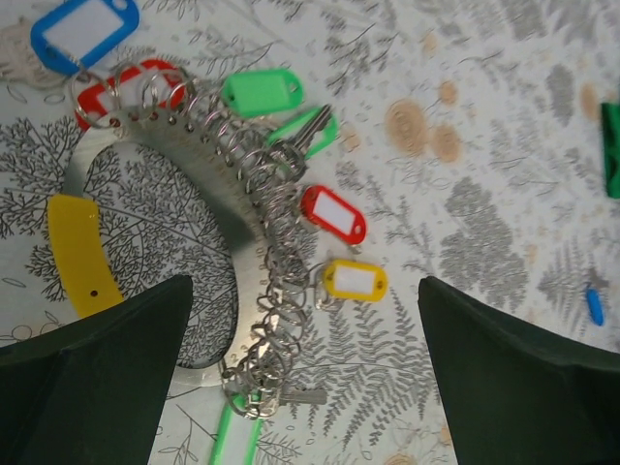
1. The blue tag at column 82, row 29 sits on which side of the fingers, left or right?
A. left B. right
A
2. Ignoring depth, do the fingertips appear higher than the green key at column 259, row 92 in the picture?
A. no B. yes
A
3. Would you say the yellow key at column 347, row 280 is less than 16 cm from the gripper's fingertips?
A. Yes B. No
A
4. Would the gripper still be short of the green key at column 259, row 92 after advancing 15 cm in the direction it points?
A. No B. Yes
A
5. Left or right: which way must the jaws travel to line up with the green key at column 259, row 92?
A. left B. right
A
